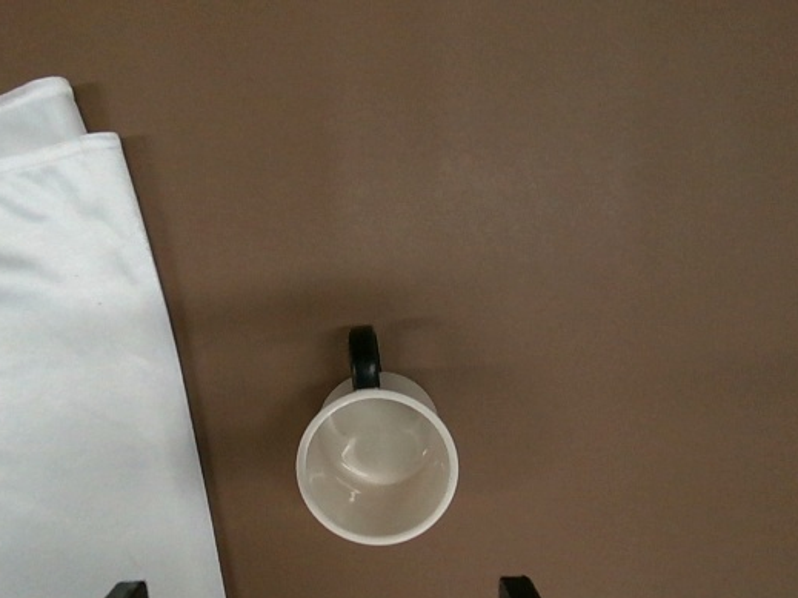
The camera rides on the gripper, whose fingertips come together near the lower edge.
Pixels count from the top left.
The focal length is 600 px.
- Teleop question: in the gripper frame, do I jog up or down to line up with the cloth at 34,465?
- Down
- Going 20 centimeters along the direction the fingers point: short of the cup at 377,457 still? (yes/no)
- Yes
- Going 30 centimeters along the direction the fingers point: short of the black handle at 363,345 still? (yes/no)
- No
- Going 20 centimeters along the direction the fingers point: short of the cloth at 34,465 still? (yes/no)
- Yes
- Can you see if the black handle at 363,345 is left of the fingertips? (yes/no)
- No
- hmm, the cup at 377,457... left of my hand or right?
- Right
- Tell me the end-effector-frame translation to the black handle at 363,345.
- Right: 1.2 centimeters / up: 5.2 centimeters / forward: 21.1 centimeters
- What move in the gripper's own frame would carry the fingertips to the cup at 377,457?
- Right: 2.2 centimeters / down: 3.3 centimeters / forward: 26.3 centimeters
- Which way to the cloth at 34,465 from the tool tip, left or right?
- Left
